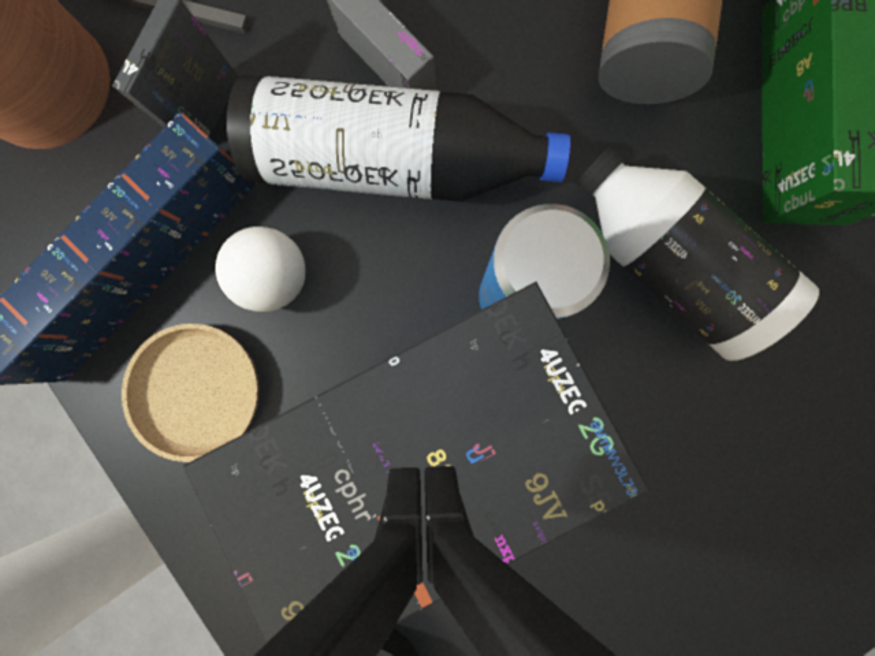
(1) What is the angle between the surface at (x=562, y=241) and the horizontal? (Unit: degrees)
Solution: 0
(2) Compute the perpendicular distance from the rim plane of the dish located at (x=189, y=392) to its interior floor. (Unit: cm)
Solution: 1.2
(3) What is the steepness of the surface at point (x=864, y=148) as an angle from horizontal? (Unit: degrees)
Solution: 0
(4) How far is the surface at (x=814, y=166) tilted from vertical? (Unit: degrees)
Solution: 0
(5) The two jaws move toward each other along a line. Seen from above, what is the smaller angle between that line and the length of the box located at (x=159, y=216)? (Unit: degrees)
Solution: 45
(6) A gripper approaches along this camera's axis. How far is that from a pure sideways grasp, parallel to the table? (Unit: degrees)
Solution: 86
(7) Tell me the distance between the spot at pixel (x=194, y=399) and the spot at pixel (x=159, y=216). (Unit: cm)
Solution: 12.9
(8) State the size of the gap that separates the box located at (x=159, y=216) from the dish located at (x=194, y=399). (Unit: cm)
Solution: 3.0
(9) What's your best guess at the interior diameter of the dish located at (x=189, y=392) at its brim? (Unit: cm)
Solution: 8.8
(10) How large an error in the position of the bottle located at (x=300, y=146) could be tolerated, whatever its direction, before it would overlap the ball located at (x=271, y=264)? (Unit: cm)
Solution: 3.1
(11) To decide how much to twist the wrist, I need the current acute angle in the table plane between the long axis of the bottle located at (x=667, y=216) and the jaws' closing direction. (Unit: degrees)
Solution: 45
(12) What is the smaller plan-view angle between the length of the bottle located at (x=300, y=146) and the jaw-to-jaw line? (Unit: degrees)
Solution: 8
